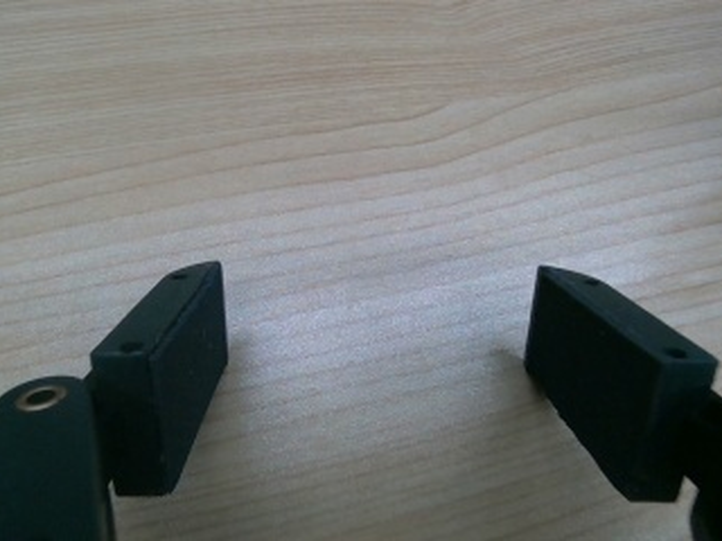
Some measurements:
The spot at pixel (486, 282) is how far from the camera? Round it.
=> 5 in
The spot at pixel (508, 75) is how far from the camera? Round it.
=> 6 in
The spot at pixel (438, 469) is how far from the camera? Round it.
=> 4 in
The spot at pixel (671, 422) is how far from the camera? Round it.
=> 3 in
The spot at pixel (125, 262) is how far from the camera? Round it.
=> 5 in
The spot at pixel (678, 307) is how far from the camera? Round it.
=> 5 in
